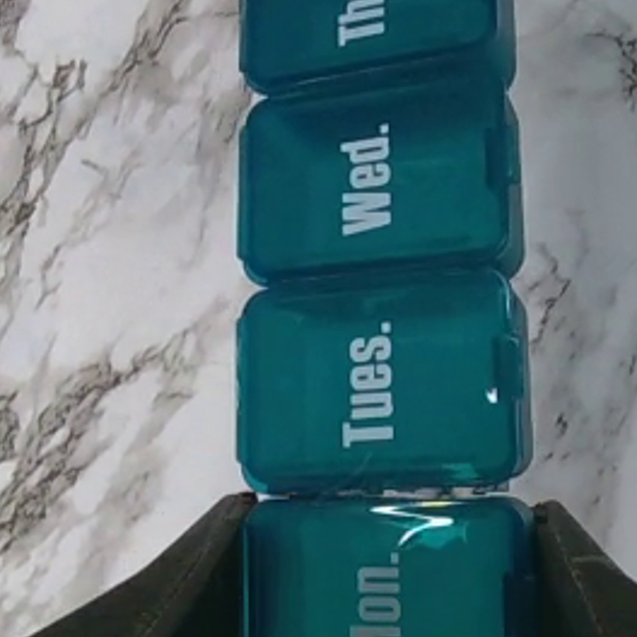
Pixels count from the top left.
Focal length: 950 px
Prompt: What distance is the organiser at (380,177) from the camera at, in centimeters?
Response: ~12.7 cm.

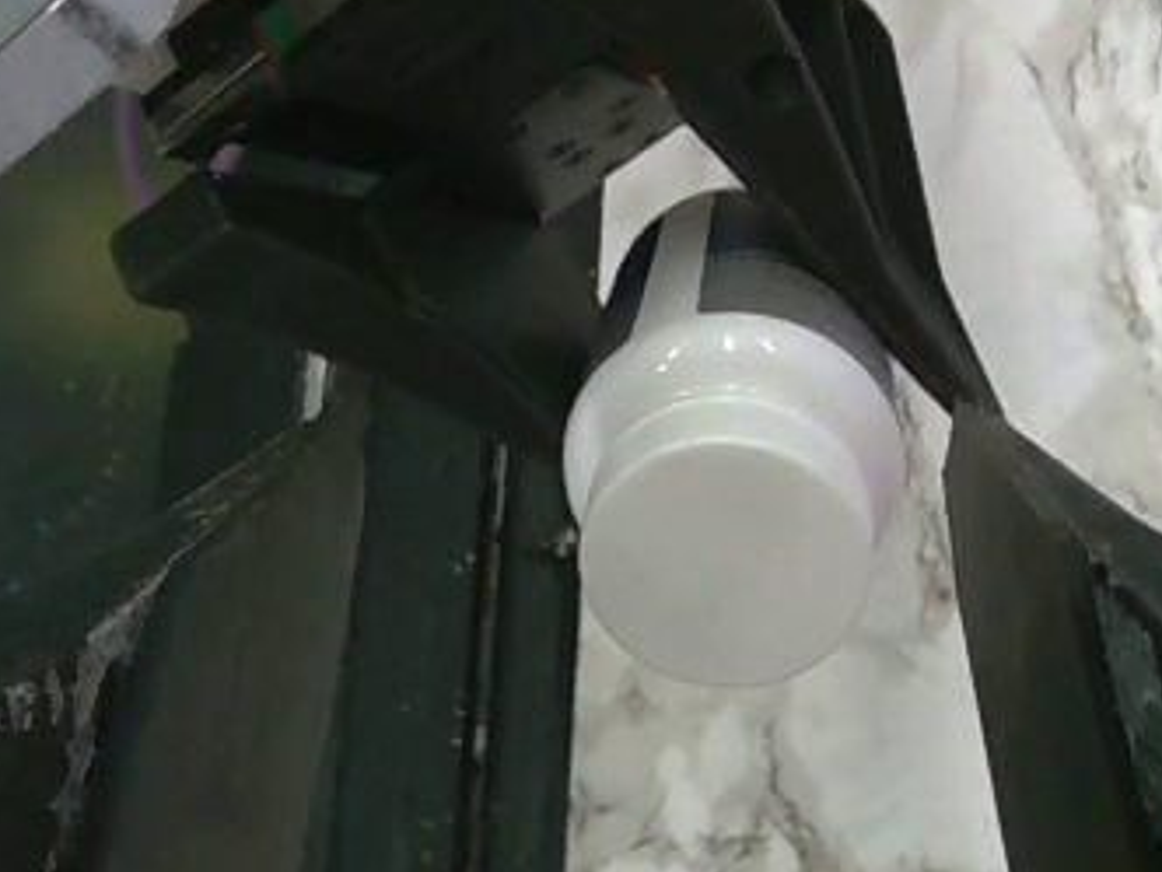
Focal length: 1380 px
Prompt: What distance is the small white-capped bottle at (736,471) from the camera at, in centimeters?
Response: ~17.4 cm.

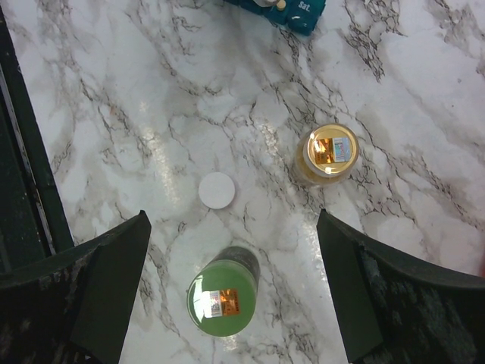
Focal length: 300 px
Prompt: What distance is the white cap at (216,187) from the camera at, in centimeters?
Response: ~31.0 cm.

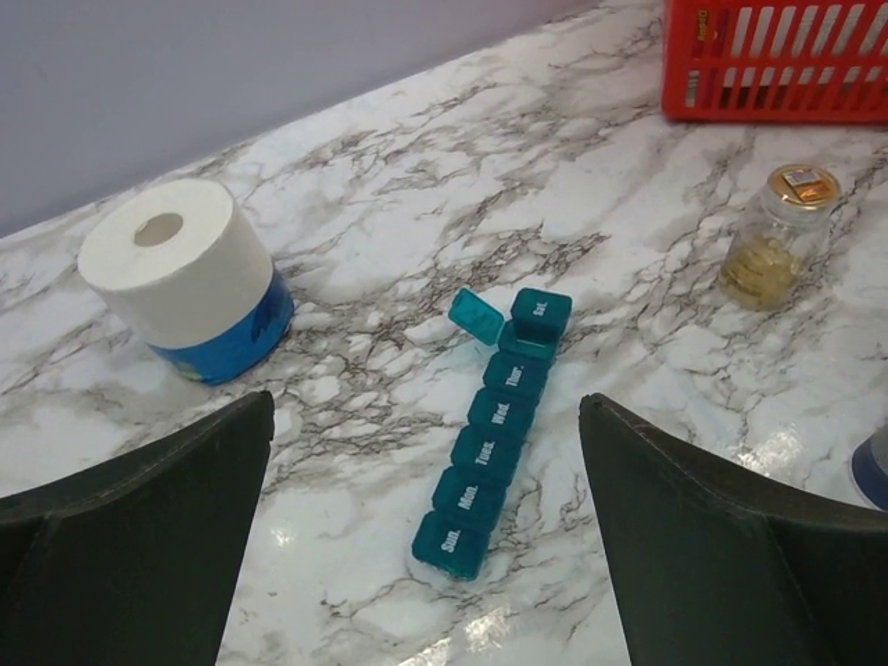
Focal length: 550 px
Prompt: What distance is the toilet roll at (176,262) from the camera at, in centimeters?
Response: ~33.8 cm.

